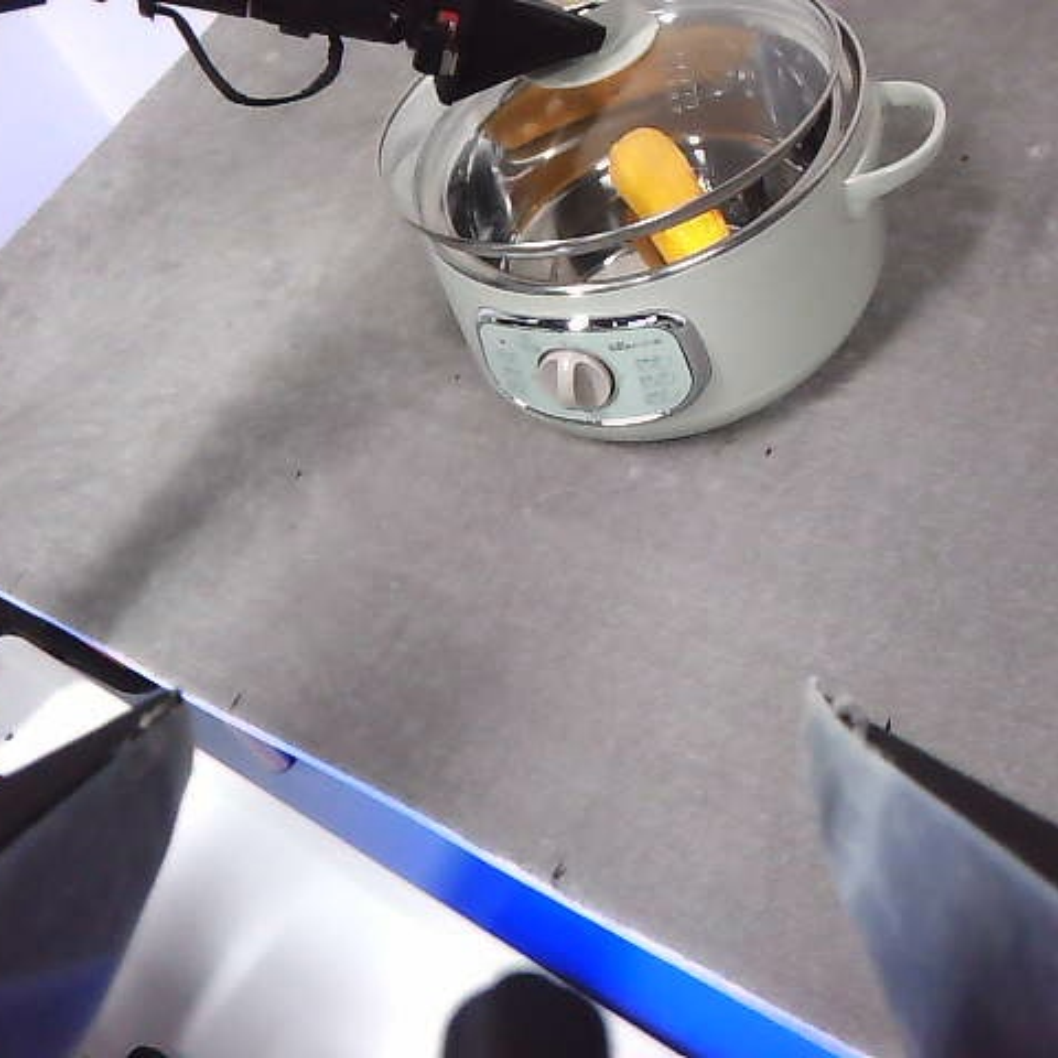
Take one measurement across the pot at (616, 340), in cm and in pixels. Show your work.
True span ≈ 25.1 cm
Edges: (451, 304), (938, 97)
Span in pixels = sqrt((938 - 451)^2 + (304 - 97)^2) = 529 px
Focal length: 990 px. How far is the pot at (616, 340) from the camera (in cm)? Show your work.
Distance = focal length * true span / span in pixels = 990 * 25.1 / 529 = 47.0 cm
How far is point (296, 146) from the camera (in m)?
0.848
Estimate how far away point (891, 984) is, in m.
0.111
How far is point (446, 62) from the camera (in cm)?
51.0
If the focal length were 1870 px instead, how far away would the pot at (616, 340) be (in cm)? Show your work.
Distance = focal length * true span / span in pixels = 1870 * 25.1 / 529 = 88.7 cm
